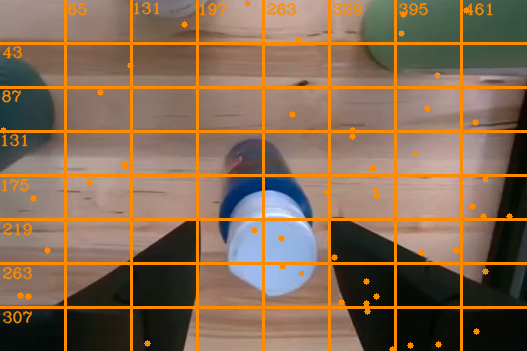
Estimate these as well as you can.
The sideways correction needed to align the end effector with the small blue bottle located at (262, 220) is 0.3 centimeters to the left.
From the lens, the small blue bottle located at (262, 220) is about 9.6 centimeters away.
